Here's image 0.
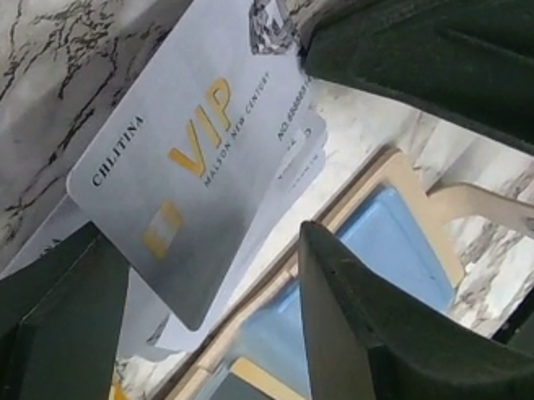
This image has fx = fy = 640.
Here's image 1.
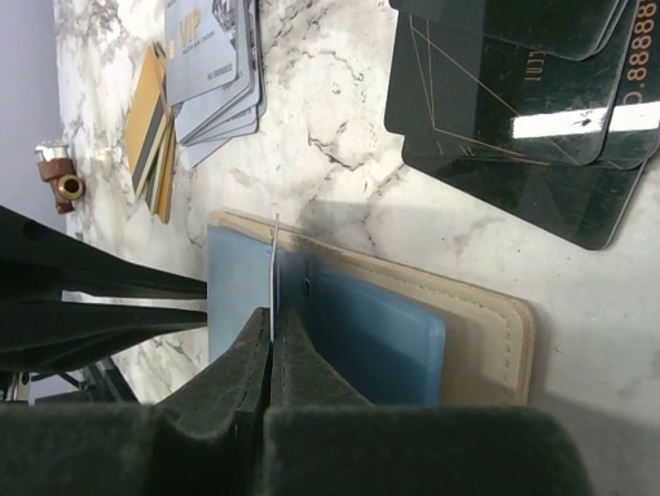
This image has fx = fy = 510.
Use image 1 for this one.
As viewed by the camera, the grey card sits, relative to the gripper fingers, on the left.
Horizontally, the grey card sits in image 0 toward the left.
